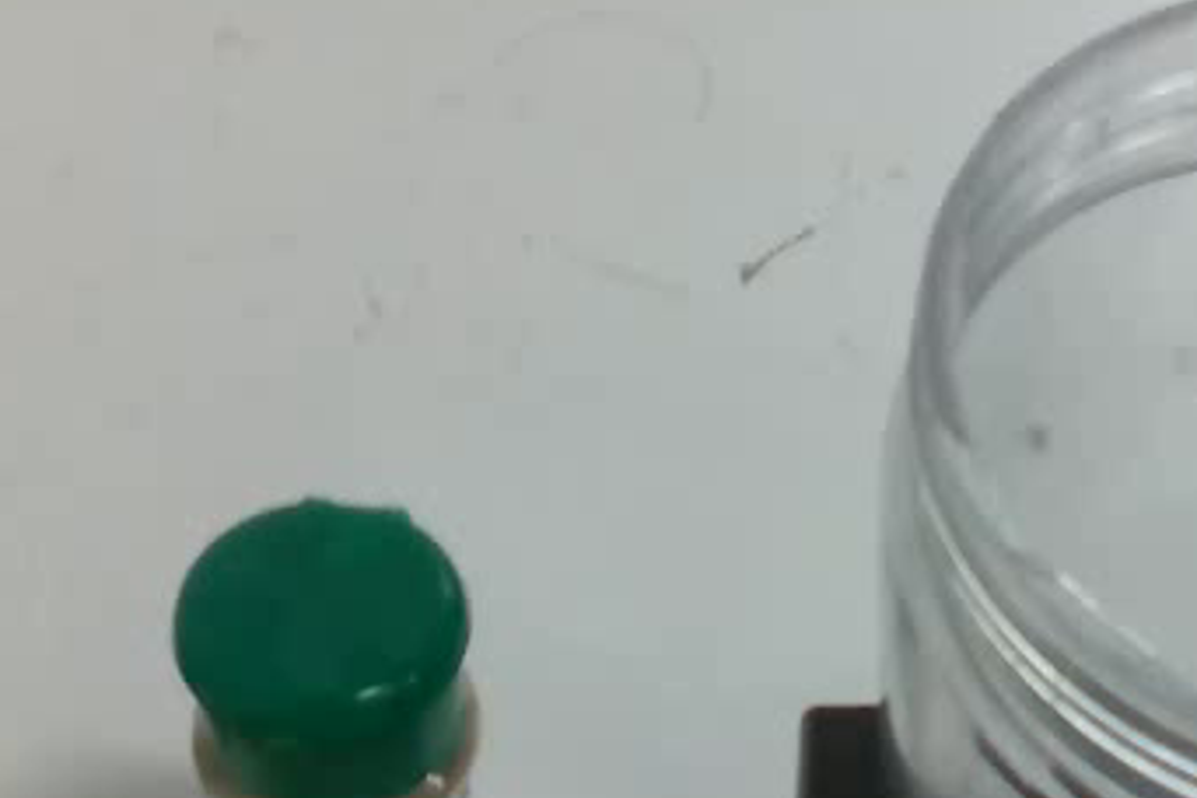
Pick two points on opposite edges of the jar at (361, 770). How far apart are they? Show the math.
True span ≈ 3.4 cm
Endpoints: (211, 796), (473, 751)
Span in the image = √((473 − 211)² + (796 − 751)²) = 266 px
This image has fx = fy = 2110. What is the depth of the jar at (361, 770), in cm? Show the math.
Distance = focal length × true span ÷ span in the image = 2110 × 3.4 ÷ 266 = 27.0 cm
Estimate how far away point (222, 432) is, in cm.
40.3
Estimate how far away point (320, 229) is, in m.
0.43
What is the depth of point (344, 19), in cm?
46.8
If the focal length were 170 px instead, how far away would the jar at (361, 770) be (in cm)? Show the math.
Distance = focal length × true span ÷ span in the image = 170 × 3.4 ÷ 266 = 2.2 cm
